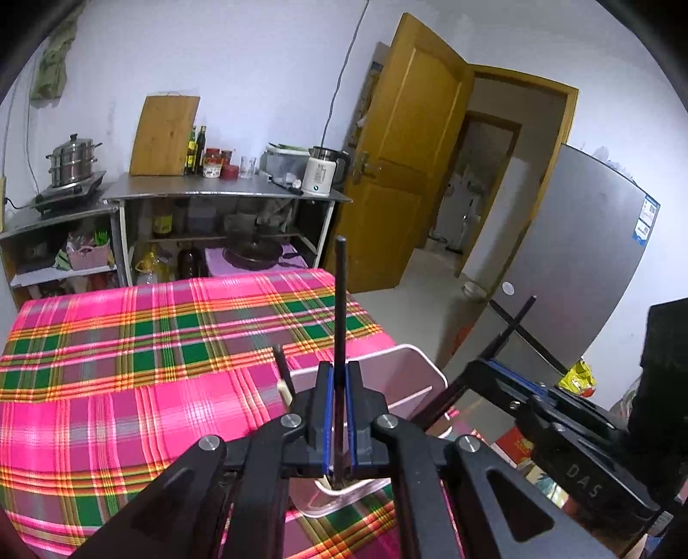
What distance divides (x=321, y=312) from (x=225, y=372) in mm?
229

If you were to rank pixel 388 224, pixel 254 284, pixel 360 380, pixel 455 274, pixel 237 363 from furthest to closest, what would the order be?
pixel 455 274, pixel 388 224, pixel 254 284, pixel 237 363, pixel 360 380

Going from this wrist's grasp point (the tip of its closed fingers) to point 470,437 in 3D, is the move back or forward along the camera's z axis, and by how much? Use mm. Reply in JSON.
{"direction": "back", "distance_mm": 66}

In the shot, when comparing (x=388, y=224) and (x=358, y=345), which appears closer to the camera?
(x=358, y=345)

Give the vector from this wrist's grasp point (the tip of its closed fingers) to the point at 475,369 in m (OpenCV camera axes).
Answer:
(0.079, 0.005, 0.005)

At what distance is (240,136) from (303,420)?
156.8 cm

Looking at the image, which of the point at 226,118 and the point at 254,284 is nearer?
the point at 254,284

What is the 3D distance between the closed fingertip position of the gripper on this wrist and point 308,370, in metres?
0.085

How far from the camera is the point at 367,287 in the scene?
2017 millimetres

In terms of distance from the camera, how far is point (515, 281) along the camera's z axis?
0.926 meters

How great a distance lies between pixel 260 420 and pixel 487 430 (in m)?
1.284

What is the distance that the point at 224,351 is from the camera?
0.359m

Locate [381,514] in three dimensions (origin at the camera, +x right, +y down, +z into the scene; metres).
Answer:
(0.045, 0.241, 0.223)

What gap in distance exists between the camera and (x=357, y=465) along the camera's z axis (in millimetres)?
65

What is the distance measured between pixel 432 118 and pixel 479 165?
7.499 feet

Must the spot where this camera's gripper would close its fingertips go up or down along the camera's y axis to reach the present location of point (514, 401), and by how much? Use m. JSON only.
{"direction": "down", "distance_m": 0.018}

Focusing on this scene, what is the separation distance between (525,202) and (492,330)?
78.90 inches

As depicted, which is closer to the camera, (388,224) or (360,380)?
(360,380)

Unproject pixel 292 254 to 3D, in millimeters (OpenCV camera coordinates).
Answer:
(-253, -237, 1336)

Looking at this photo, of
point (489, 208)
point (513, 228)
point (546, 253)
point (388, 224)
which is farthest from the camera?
point (489, 208)

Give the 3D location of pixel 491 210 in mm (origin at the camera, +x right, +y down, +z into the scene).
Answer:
(1665, -1000, 2467)

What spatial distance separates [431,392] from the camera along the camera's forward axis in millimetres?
248

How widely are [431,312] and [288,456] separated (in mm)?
2157

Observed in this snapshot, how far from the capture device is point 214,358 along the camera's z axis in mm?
344

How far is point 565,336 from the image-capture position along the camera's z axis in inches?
29.13

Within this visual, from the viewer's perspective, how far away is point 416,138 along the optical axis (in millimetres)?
1396

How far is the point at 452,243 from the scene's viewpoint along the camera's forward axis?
12.137ft
